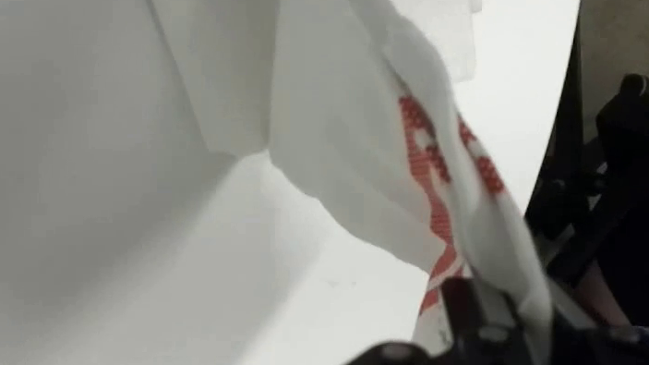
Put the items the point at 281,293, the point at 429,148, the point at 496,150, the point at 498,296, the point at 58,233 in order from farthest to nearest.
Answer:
1. the point at 496,150
2. the point at 281,293
3. the point at 58,233
4. the point at 429,148
5. the point at 498,296

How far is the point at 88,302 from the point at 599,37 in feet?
5.271

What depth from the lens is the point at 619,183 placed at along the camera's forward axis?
1124 mm

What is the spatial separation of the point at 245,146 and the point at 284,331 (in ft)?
0.356

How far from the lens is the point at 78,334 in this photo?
313 mm

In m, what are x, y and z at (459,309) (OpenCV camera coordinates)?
(0.030, 0.028, 0.148)

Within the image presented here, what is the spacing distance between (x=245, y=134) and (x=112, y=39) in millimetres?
71

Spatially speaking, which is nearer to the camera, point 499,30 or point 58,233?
point 58,233

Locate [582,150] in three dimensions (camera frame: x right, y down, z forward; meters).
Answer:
(0.549, -0.069, 1.407)

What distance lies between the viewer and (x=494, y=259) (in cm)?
15.8

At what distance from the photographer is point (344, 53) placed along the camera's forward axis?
18.6 centimetres

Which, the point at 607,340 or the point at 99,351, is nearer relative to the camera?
the point at 607,340

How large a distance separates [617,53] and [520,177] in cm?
144.5

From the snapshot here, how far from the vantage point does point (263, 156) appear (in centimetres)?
33.7

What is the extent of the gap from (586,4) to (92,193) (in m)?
1.545

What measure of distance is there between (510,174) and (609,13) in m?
1.414

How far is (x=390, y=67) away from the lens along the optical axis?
17.7 centimetres

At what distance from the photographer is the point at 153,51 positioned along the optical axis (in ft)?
0.981

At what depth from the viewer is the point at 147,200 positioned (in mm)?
314

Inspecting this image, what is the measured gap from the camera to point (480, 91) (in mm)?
395

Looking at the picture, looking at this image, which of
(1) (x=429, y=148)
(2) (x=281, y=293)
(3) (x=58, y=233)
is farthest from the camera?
(2) (x=281, y=293)

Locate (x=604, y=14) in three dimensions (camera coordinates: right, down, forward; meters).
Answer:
(0.682, -0.410, 1.635)
